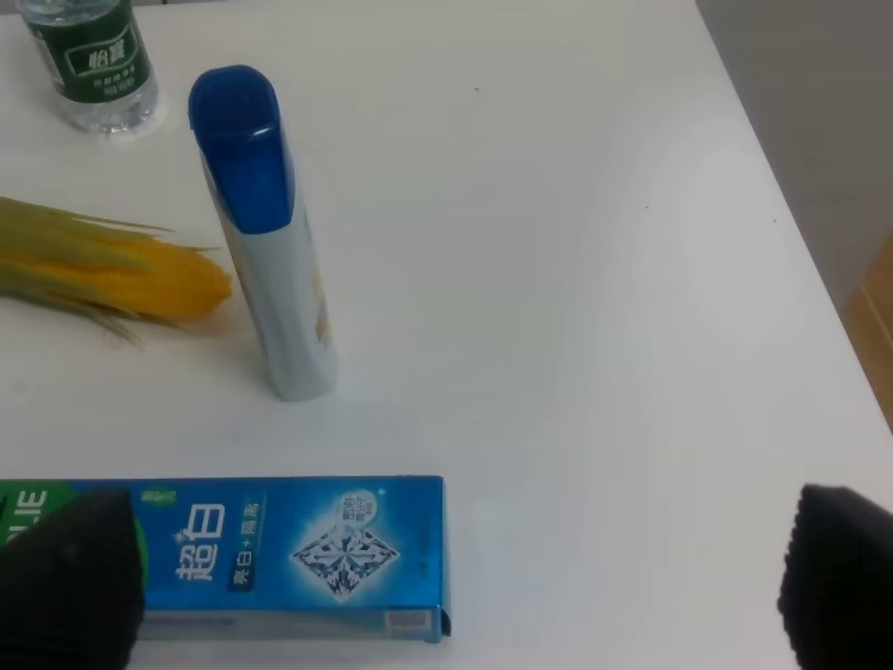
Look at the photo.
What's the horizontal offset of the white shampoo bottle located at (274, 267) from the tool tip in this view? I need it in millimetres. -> About 66 millimetres to the left, I think.
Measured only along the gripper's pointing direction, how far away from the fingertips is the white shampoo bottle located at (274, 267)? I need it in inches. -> Estimated 9.0 inches.
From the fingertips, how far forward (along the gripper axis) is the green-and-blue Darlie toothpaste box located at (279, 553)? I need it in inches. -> 7.4 inches in the pointing direction.
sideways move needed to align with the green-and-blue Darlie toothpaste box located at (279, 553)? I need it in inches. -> Around 2.6 inches to the left.
